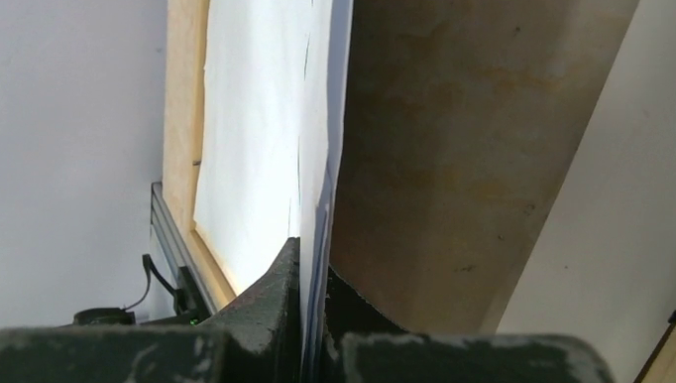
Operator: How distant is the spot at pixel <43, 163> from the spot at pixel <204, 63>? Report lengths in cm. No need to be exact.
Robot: 35 centimetres
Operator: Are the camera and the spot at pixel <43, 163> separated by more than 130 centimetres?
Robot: no
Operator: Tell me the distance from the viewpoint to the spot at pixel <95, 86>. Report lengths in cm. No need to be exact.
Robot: 57 centimetres
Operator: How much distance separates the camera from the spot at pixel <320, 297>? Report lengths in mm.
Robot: 92 millimetres
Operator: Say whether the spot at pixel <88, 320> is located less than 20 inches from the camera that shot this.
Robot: yes
